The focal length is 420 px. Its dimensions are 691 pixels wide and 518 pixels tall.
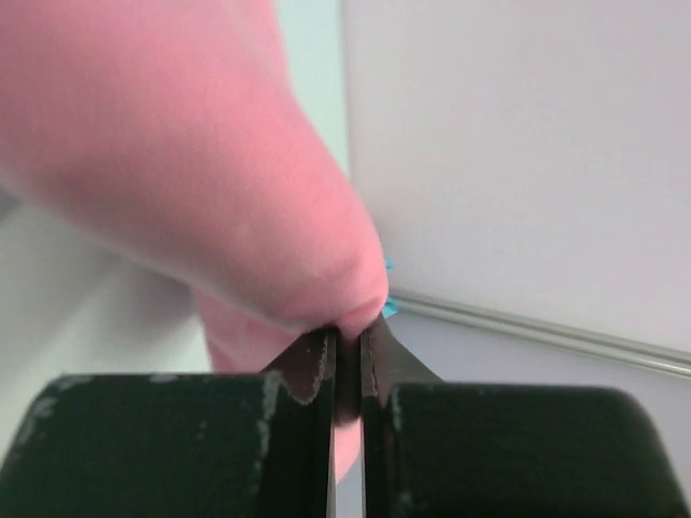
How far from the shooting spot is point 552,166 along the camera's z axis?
0.455 metres

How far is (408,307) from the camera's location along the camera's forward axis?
689 millimetres

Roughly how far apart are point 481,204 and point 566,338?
26.3 cm

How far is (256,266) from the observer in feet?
0.410

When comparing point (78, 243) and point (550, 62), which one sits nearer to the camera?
point (78, 243)

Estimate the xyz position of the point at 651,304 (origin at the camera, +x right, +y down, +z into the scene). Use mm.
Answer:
(388, 55, 538)

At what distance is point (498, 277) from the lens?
594 mm

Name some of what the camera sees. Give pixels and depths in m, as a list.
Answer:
- pink cloth (206, 162): 0.117 m

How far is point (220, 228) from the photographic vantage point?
0.123 metres

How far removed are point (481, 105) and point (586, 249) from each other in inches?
8.96

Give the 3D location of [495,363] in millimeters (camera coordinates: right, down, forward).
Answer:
(230, 161, 671)

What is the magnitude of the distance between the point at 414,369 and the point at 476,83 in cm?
40.4

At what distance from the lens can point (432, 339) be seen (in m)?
0.702

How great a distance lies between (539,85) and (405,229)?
0.809 ft

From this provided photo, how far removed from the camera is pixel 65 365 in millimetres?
170

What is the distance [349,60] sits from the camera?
44.4 cm

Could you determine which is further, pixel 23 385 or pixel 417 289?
pixel 417 289

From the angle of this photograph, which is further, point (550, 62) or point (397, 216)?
point (397, 216)
